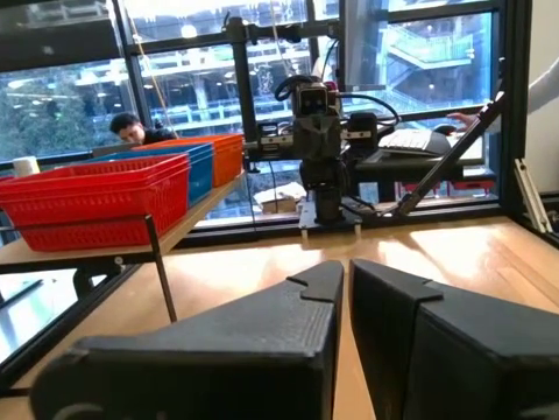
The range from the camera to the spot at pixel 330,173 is 72.7 cm.
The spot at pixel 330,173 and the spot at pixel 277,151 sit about 16.0 cm from each other.
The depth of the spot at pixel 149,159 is 47.0 cm.
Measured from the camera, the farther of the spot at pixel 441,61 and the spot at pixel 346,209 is the spot at pixel 441,61.
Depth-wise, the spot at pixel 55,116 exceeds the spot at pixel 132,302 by 247.5 cm.
